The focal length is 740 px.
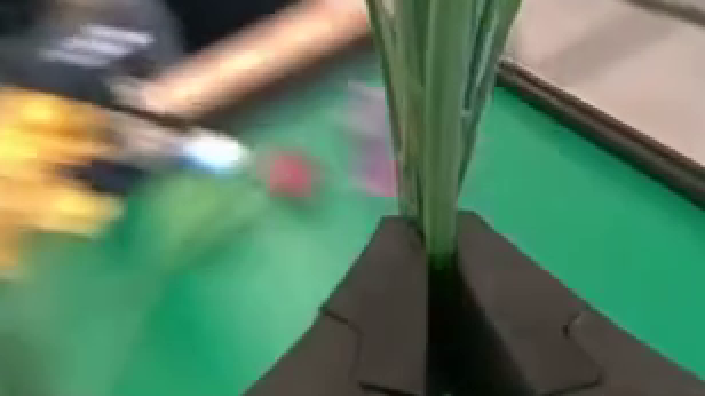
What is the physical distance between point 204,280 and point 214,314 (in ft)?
0.141

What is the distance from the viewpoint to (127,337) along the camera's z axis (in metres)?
0.582

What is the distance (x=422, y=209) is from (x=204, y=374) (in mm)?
455

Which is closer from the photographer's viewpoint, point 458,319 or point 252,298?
point 458,319

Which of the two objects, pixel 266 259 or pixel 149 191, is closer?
pixel 266 259

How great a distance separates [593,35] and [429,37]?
7.675 feet

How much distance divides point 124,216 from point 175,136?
0.099m

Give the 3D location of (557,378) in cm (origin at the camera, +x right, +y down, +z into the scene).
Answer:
(1.7, 1.5, 6.3)

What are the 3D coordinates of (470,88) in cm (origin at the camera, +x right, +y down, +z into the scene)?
(1.6, -1.5, 10.0)

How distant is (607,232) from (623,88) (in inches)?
64.28

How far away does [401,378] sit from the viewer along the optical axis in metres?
0.064

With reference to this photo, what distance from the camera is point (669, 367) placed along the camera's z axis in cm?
6.5

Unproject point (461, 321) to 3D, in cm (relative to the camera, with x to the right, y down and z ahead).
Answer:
(1.2, 1.4, 8.5)

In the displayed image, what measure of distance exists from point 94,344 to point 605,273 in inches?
15.00

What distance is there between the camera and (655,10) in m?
2.293

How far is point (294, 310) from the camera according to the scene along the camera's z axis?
55.2cm

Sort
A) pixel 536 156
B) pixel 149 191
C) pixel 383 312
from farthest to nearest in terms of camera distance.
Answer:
pixel 149 191
pixel 536 156
pixel 383 312

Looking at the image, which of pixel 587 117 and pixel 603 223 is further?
pixel 587 117

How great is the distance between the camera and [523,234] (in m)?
0.540

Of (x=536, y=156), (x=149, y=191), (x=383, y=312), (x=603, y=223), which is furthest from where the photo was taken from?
(x=149, y=191)

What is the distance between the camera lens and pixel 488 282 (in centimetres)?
8.3

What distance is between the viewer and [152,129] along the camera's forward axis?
769mm

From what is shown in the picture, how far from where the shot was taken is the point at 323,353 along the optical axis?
68 mm
